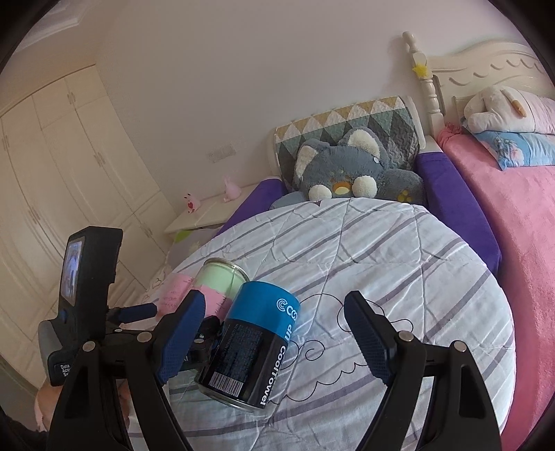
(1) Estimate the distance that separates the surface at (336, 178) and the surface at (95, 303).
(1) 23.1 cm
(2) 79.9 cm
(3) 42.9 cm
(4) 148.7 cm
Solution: (2)
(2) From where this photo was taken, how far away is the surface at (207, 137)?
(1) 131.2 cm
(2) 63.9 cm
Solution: (1)
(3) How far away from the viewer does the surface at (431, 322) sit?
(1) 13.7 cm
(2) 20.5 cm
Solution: (1)
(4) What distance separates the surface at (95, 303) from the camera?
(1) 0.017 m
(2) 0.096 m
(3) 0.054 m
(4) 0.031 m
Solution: (2)
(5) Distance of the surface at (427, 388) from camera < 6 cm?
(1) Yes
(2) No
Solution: (2)
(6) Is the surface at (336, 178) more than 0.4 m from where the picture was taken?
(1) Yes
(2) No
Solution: (1)
